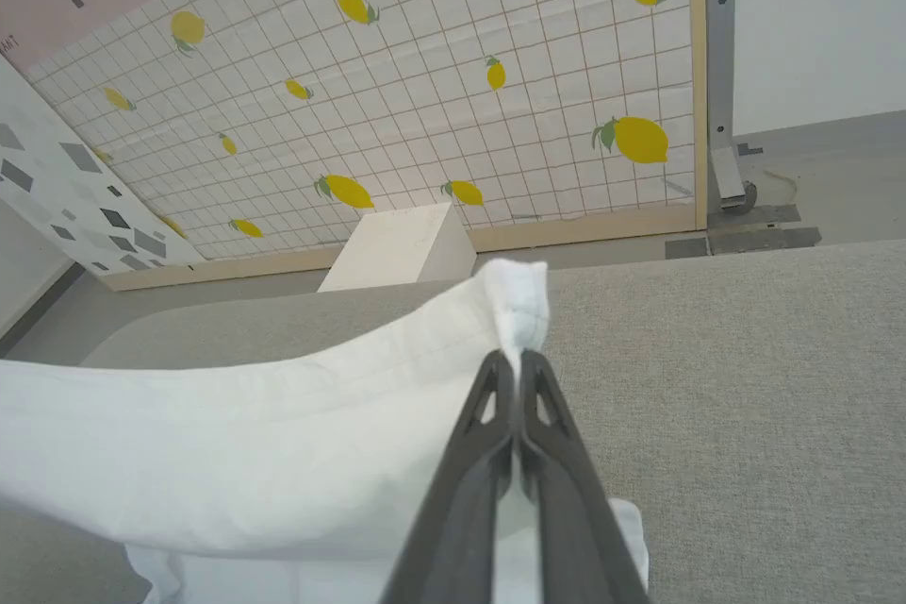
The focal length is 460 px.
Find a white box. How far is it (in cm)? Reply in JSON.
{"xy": [408, 244], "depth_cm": 87.5}
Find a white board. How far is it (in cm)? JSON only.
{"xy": [848, 49], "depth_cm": 70.5}
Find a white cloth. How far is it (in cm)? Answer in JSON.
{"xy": [237, 542], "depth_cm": 16.1}
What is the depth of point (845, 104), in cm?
76.9
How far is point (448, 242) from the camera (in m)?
0.909
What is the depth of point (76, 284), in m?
1.705
